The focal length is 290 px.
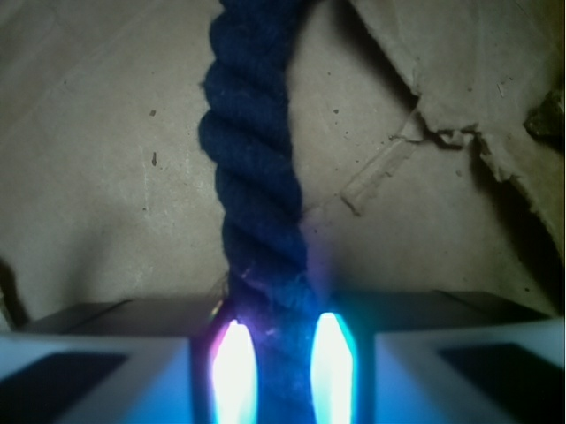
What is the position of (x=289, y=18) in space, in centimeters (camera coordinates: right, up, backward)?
(0.5, 4.6, -6.6)

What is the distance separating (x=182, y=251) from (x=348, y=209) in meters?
0.039

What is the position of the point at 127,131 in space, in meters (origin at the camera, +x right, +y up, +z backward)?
(-0.032, 0.019, -0.065)

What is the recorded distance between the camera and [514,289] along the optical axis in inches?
2.70

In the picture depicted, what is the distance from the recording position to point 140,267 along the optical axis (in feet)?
0.211

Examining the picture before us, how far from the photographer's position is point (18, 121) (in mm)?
63

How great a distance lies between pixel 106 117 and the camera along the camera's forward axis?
65 mm

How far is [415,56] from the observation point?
0.202 feet

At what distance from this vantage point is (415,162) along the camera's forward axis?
0.224 ft

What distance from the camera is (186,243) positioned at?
65 millimetres

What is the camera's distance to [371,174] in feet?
0.221

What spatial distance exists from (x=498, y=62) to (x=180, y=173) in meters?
0.085

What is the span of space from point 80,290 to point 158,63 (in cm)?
5.5

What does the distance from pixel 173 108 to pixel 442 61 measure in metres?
0.063

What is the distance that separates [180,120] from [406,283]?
6.5 centimetres

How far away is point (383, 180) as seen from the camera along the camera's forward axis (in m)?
0.068

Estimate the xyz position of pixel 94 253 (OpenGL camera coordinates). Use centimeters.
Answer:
(-3.9, -0.8, -6.4)

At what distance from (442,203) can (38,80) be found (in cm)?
10.0
